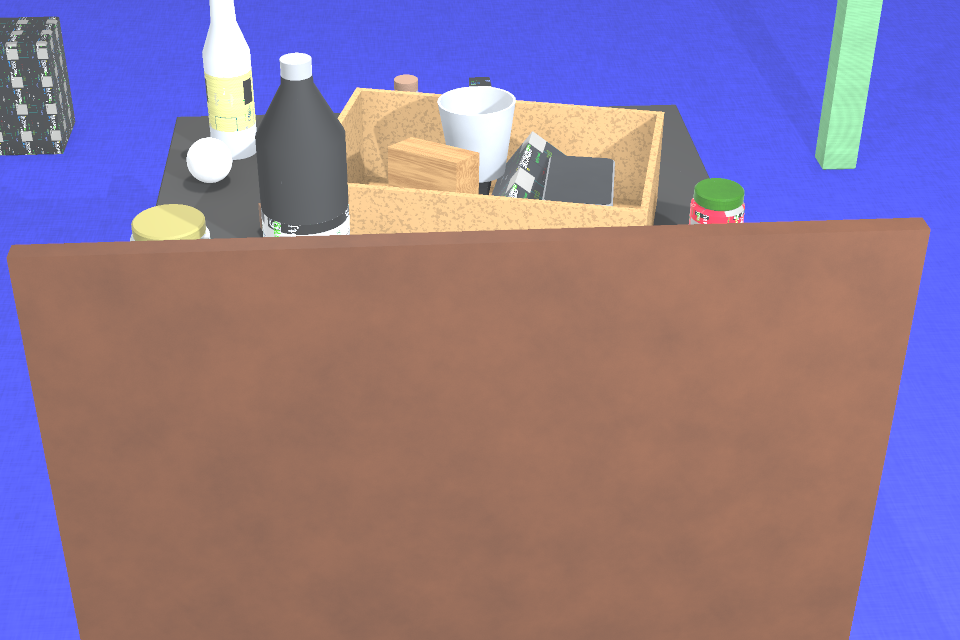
How far is the ball near (209,160) located from the phone near (580,180)? [m]

0.48 m

camera to the phone near (580,180) distance pls
[m]

1.64 m

how far away is the ball near (209,160) from the camera in this shot
[m]

1.80 m

Looking at this photo, what's the depth of the surface at (381,445)? [m]

1.23 m

Find the distance between the block near (433,167) and the camera. [m]

1.65 m

Ranking the cup near (480,127) and the surface at (578,4) by distance from the camera, which comes out farther?

The surface at (578,4)

